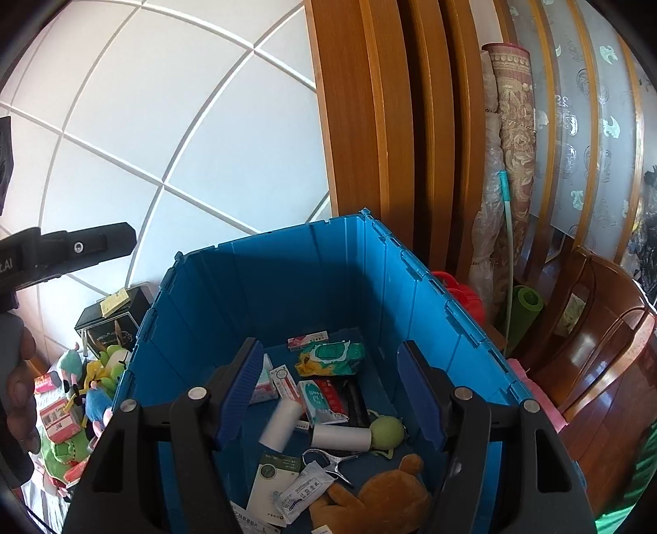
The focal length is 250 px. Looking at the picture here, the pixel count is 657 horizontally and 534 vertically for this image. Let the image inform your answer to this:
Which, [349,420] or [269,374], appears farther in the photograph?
[269,374]

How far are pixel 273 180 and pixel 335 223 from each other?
10.01 inches

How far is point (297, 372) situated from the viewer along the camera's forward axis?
1.739 feet

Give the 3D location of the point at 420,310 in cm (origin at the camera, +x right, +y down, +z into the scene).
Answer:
(12.3, 4.2, 31.8)

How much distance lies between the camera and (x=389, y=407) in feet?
1.499

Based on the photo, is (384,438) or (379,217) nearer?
(384,438)

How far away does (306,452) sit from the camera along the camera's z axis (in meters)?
0.373

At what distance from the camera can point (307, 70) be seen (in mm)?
493

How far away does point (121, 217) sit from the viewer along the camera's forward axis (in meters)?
0.524

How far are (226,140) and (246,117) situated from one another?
0.257 ft

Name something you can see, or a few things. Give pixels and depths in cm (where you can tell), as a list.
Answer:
- blue crate (271,247): 50.5 cm
- brown teddy (382,493)
- wooden chair (608,329)

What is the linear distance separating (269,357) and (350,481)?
1.186 ft

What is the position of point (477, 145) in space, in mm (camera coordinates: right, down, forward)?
(453, -402, 587)

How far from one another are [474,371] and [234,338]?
0.540 meters

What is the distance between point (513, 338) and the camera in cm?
95.9

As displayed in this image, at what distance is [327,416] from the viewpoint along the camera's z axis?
43.5 cm

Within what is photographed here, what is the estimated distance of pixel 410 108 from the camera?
1.574 ft
